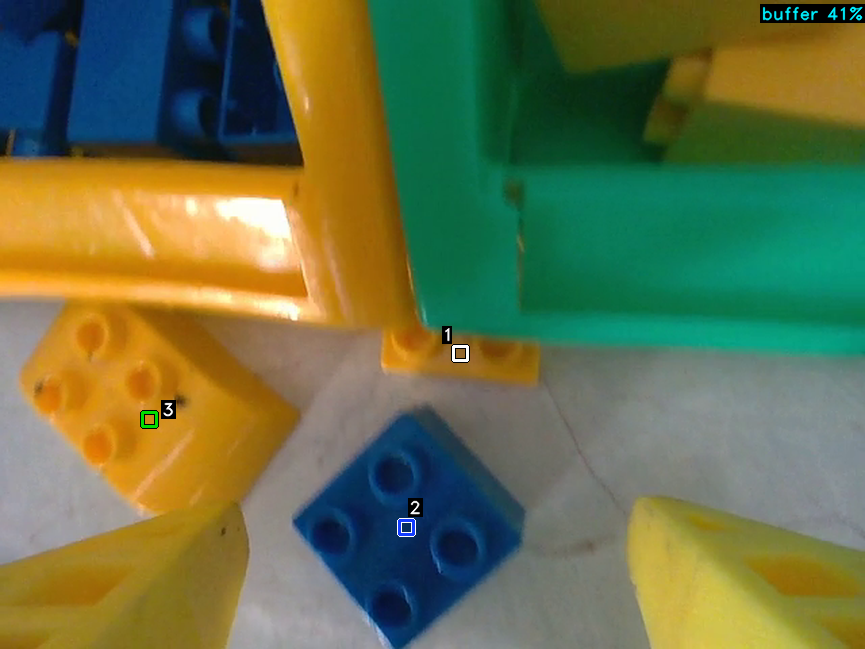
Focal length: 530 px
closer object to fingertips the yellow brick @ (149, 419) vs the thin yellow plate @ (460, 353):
thin yellow plate
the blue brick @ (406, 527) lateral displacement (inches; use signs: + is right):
-0.2
